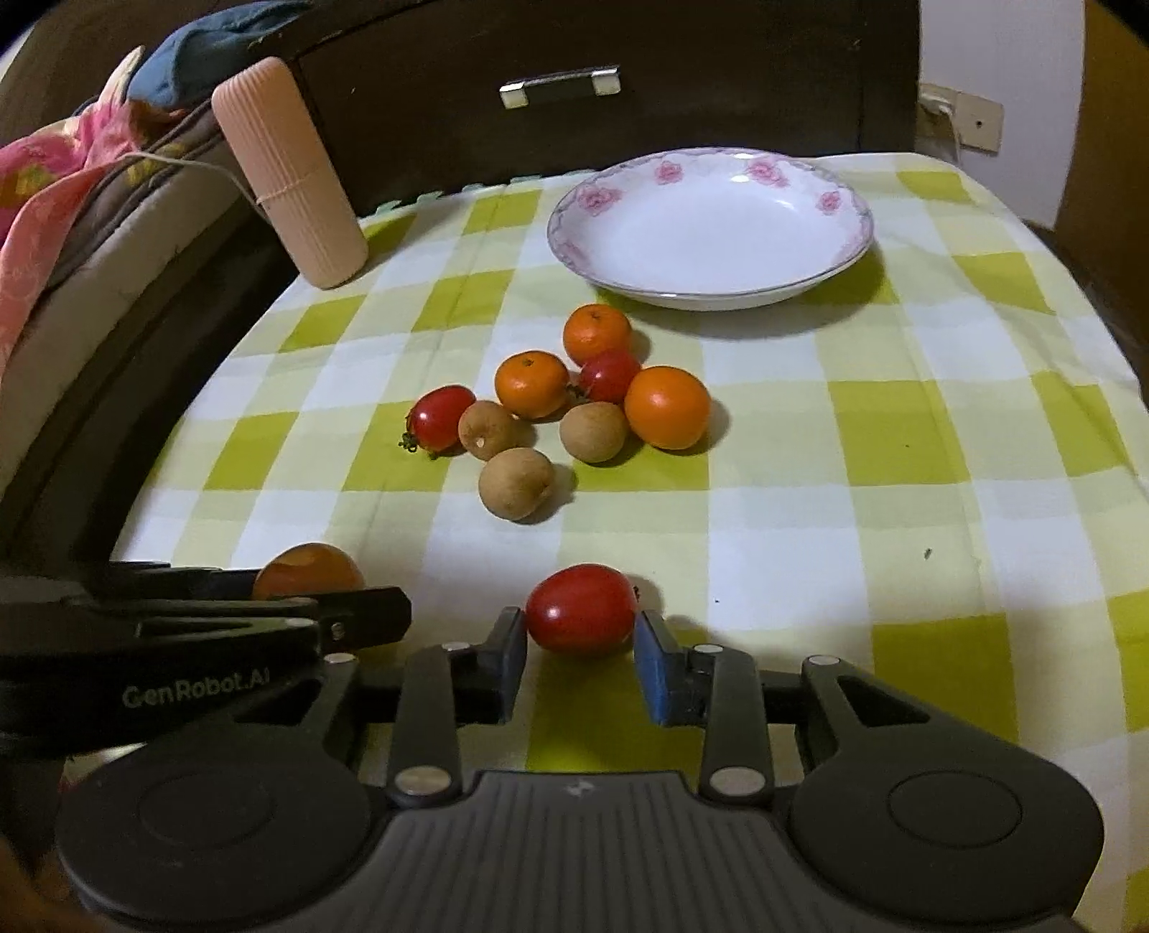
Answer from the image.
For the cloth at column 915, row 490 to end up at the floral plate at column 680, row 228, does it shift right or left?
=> left
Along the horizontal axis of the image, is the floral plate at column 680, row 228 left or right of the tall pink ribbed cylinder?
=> right
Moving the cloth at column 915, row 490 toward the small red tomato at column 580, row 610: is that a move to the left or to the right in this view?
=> left
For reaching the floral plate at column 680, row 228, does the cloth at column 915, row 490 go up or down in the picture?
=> up
